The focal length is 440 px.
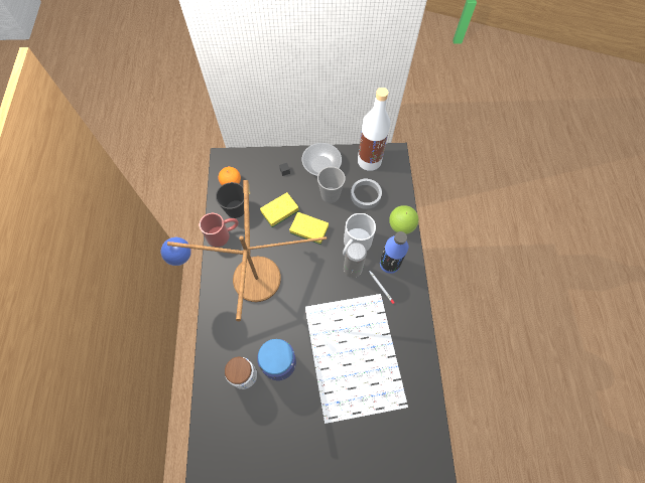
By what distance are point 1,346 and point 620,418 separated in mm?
2305

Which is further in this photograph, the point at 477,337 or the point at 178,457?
the point at 477,337

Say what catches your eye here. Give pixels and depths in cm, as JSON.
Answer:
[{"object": "cup", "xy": [231, 198], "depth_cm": 130.3}, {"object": "bowl", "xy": [320, 157], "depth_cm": 138.2}]

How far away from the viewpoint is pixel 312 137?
168.2cm

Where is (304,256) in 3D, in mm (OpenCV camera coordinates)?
(-50, 42, 1249)

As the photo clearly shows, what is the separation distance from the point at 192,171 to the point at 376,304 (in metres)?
1.621

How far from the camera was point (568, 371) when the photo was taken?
6.638ft

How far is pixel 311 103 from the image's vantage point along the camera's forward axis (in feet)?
4.954

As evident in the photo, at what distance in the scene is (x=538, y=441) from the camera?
190.3cm

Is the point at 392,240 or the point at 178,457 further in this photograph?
the point at 178,457

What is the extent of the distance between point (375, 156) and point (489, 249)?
4.049ft

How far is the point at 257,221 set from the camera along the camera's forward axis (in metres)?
1.292

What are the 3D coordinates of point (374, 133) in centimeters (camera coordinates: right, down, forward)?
(14.2, -29.6, 120.1)

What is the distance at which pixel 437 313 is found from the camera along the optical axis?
212.9cm

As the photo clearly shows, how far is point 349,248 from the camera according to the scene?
3.658 ft

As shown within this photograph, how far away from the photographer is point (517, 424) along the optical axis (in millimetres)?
1930

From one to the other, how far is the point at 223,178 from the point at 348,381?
2.199 feet

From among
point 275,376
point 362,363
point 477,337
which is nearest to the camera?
point 275,376
